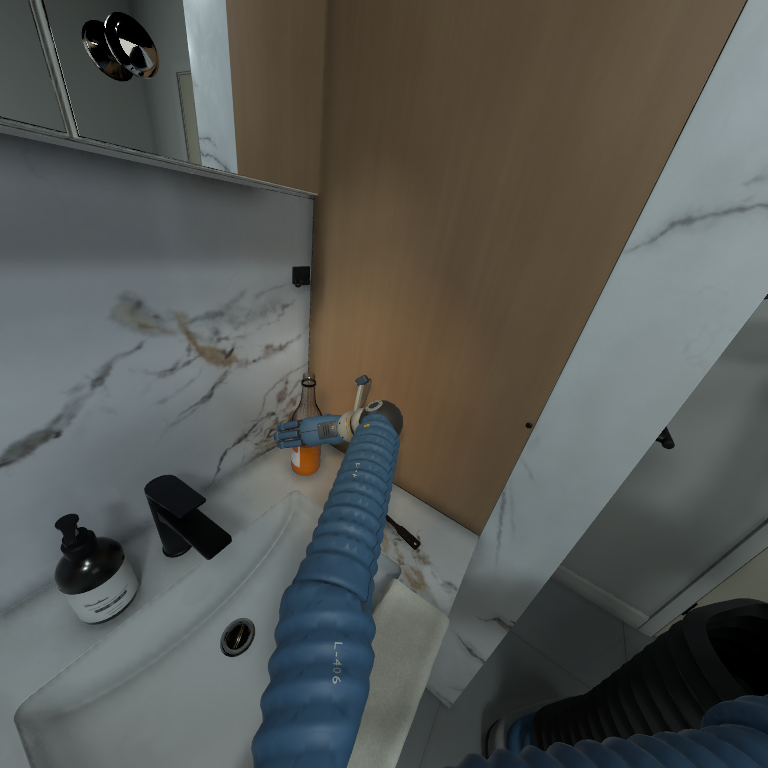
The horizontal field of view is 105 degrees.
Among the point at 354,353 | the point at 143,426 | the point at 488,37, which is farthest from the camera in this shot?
the point at 354,353

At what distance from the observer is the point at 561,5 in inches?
13.78

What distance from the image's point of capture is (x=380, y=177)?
0.534 metres

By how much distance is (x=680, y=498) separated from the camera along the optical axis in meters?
1.087

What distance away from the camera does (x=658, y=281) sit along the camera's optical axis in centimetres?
38.4

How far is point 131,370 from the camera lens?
465mm

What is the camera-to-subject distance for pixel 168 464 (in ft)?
1.898

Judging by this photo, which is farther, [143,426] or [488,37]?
[143,426]

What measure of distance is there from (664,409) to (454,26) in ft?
2.027

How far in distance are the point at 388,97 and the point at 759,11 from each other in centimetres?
42.3

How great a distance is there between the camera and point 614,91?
350 millimetres

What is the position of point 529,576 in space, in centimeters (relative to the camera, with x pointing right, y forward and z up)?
(32.2, 64.9, -42.6)

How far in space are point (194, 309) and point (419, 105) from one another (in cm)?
49.7

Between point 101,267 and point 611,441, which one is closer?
point 101,267

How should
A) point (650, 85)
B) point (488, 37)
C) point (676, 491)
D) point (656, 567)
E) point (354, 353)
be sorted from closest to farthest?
point (650, 85) → point (488, 37) → point (354, 353) → point (676, 491) → point (656, 567)

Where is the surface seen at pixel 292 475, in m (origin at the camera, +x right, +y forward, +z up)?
(-0.236, 0.756, -0.236)

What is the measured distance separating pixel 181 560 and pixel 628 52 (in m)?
0.986

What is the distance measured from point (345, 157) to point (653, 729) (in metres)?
1.187

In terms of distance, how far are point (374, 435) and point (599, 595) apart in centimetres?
163.2

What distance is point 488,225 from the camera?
46.7 centimetres

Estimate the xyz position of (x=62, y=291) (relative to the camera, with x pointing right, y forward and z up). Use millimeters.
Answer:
(-405, 370, 117)

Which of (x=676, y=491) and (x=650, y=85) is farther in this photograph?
(x=676, y=491)

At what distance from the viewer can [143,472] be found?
54.3cm
